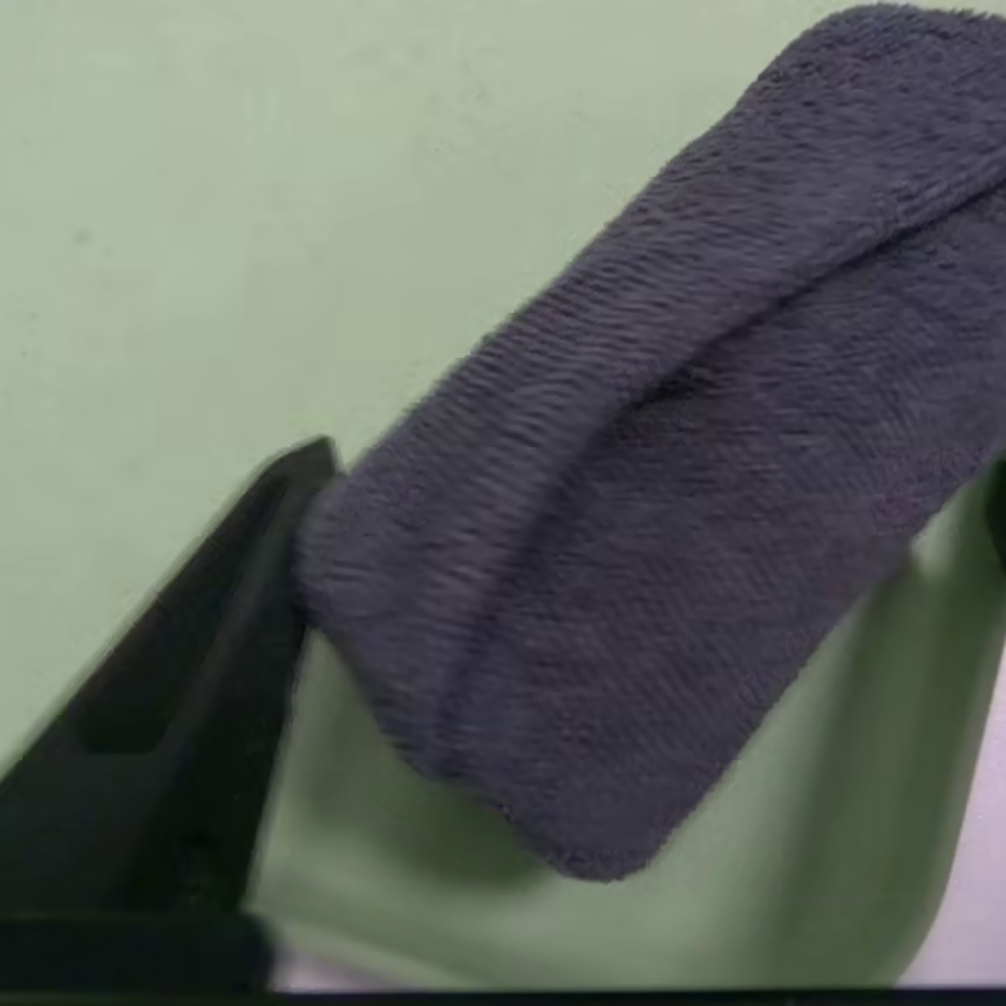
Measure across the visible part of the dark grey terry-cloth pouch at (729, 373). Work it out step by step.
Physical span ≈ 4.8 cm
Opposite edges: (586, 250), (916, 533)
Apparent span = √((916 - 586)² + (533 - 250)²) = 435 px
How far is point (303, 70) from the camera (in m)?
0.149
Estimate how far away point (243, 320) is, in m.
0.140
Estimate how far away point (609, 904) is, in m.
0.129
